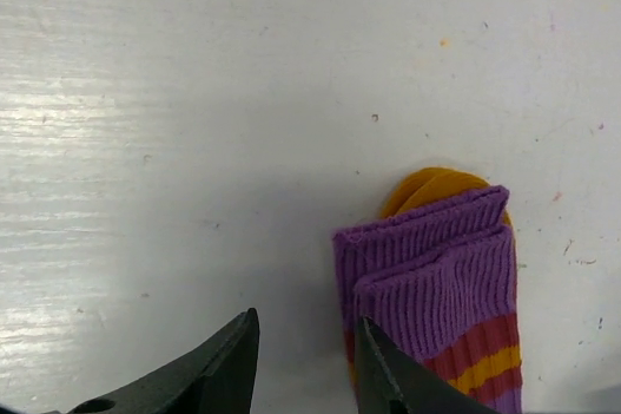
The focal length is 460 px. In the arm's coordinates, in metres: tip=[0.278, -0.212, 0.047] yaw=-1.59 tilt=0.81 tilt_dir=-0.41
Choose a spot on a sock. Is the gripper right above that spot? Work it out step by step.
Sock: pixel (428, 271)
Where the gripper would land: (274, 301)
Offset right in the image: about 0.050 m
Offset up in the image: about 0.015 m
Image right, in the arm's axes = (cos(yaw), sin(yaw)) = (cos(-1.59), sin(-1.59)) = (-0.019, -1.000)
Image up, in the arm's axes = (-sin(yaw), cos(yaw)) = (1.000, -0.019)
Move = offset right * image right + offset up * image up = 0.050 * (-0.019, -1.000) + 0.015 * (1.000, -0.019) = (0.014, -0.050) m
Target = tip + move = (0.278, -0.212) + (0.014, -0.050) = (0.292, -0.262) m
Distance to move = sqrt(0.014^2 + (-0.050)^2) = 0.052 m
Lined up (within 0.02 m)? 0.052 >= 0.02, so no
